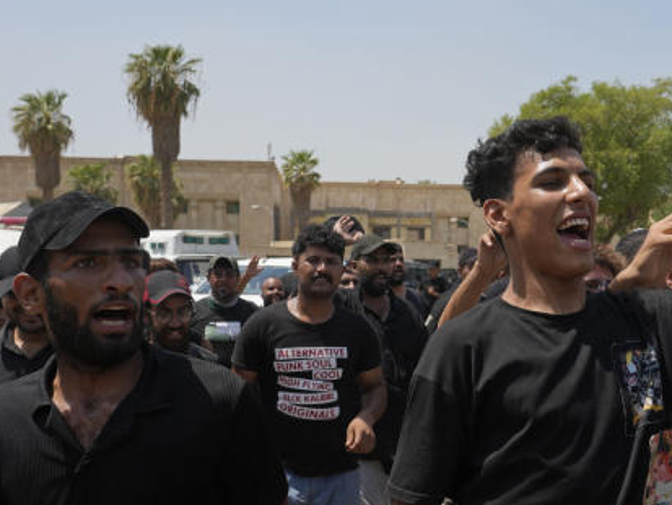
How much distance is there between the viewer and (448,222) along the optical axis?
65.5m

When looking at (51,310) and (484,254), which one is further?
(484,254)

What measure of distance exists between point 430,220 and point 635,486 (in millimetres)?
63739

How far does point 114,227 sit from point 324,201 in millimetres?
64822

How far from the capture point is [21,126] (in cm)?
5096

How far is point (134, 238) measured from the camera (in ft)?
8.59

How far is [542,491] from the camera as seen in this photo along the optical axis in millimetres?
2089

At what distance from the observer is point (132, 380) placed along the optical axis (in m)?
2.56

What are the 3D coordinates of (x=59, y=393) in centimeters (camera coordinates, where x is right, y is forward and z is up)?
(-70, 260, -36)

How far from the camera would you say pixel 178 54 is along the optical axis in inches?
1775

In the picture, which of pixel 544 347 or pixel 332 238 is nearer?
pixel 544 347

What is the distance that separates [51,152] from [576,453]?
51.8 meters

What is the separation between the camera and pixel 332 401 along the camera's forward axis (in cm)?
537

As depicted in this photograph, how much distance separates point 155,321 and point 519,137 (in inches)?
148

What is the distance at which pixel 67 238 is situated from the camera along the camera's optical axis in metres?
2.48

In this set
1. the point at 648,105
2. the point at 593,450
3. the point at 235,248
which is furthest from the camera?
the point at 648,105

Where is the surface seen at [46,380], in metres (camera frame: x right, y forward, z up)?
(-0.73, 2.62, -0.33)

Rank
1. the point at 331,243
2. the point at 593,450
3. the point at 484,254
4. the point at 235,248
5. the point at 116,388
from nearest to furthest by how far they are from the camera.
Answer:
the point at 593,450
the point at 116,388
the point at 484,254
the point at 331,243
the point at 235,248

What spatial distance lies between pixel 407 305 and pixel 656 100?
39.8m

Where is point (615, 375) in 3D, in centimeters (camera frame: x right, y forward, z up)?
(65, 215, -29)

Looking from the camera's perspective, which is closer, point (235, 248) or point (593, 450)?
point (593, 450)

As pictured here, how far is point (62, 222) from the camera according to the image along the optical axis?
254 centimetres

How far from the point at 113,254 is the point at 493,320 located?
0.98 meters
